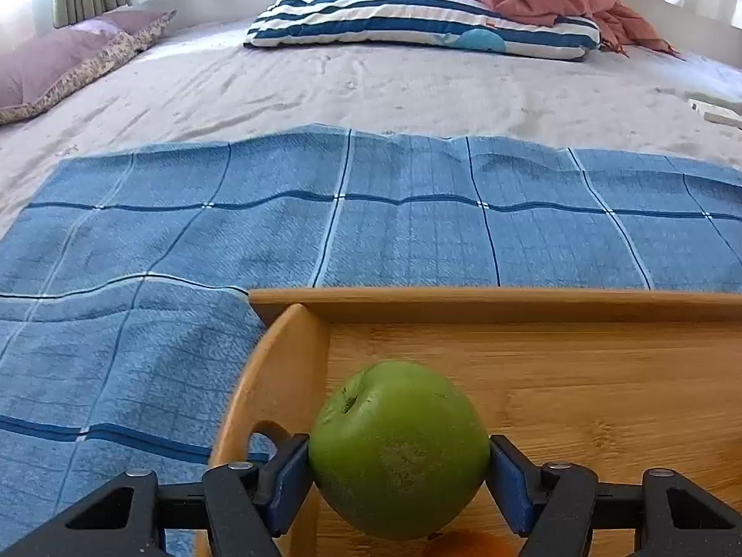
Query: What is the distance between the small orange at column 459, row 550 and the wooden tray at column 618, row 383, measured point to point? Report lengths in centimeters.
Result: 13.6 cm.
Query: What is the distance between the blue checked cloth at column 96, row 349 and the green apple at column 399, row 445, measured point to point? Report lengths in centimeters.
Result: 20.6 cm.
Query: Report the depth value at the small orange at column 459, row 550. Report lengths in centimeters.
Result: 13.6 cm.
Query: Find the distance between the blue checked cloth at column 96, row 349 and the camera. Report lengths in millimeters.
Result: 227 mm.
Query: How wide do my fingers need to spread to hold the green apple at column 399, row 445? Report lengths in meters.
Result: 0.050 m.
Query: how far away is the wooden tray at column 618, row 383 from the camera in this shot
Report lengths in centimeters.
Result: 22.4 cm.
